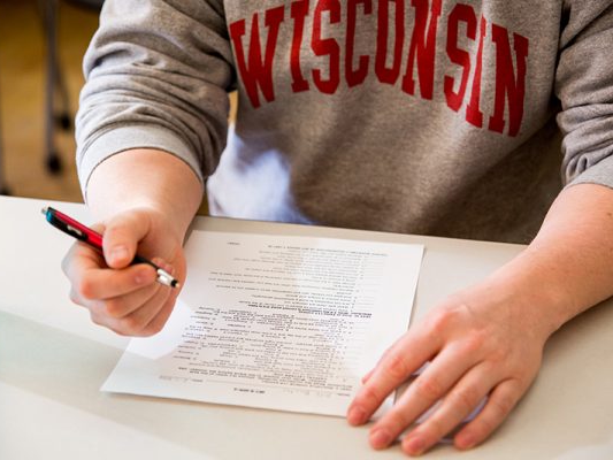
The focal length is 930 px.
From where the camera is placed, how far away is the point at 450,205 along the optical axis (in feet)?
3.60

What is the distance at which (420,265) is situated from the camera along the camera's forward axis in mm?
851

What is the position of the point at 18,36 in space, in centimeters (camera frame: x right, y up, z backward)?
(-98, 66, -315)

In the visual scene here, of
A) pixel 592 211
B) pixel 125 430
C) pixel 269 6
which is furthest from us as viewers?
pixel 269 6

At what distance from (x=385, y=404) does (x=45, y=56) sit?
260 cm

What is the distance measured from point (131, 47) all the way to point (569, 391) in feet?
1.88

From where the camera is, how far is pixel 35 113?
2.77 metres

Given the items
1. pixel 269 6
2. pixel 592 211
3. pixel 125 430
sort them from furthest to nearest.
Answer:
pixel 269 6, pixel 592 211, pixel 125 430

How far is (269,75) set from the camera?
40.1 inches

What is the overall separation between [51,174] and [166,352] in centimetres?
186

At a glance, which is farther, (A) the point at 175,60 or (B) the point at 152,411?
(A) the point at 175,60

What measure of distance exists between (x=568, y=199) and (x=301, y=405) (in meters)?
0.34

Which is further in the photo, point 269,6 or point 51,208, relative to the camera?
point 269,6

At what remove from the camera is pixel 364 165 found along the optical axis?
1.10 meters

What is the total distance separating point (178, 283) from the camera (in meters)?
0.72

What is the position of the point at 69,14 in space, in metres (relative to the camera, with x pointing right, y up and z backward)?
(-0.84, 0.76, -3.26)

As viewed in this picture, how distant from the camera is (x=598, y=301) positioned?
78 cm

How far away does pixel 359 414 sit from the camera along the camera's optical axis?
0.67 meters

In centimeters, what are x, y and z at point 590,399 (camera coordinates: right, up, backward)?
(21, -13, -69)

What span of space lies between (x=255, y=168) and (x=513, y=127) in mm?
332

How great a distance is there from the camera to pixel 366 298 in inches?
31.6

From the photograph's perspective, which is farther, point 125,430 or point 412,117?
point 412,117

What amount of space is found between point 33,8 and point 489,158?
2.66m
